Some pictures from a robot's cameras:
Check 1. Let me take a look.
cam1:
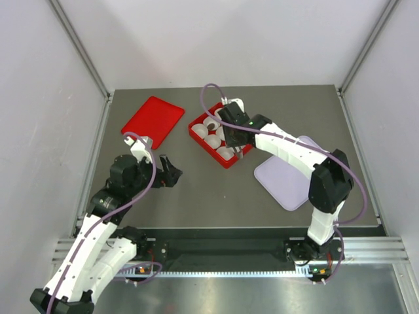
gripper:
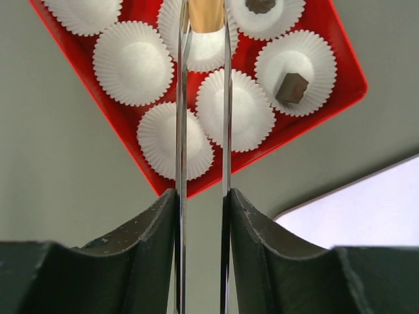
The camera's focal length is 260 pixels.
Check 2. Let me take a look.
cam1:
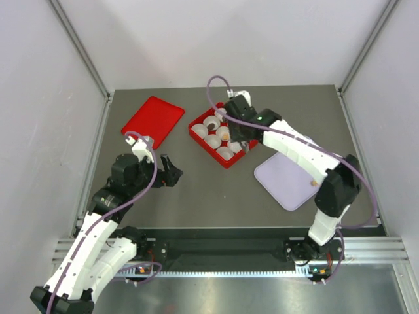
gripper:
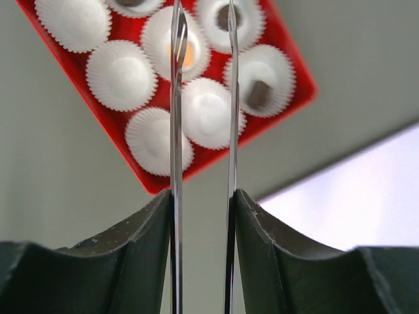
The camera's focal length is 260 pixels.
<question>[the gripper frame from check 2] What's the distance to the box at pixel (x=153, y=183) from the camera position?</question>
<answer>28.0cm.</answer>
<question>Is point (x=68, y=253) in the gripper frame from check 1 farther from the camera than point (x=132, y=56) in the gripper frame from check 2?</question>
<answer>Nope.</answer>
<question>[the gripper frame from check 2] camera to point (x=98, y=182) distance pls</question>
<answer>31.6cm.</answer>
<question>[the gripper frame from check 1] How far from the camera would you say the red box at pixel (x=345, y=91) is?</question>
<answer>22.6cm.</answer>
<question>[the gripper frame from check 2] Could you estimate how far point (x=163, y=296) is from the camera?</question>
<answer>34.2cm.</answer>
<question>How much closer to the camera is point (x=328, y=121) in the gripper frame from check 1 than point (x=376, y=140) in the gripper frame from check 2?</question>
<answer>5.0cm.</answer>
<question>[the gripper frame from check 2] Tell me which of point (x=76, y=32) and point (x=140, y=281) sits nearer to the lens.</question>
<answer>Point (x=140, y=281).</answer>
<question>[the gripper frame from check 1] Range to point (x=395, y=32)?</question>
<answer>25.3cm.</answer>
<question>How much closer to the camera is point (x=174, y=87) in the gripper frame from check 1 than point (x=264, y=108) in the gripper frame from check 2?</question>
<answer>4.4cm.</answer>
